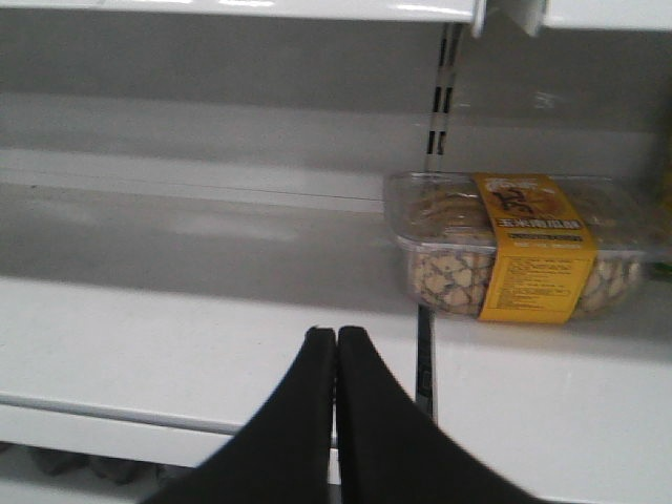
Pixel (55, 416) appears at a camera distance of 380 mm.
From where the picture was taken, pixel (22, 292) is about 494 mm away.
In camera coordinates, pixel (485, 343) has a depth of 423 mm.
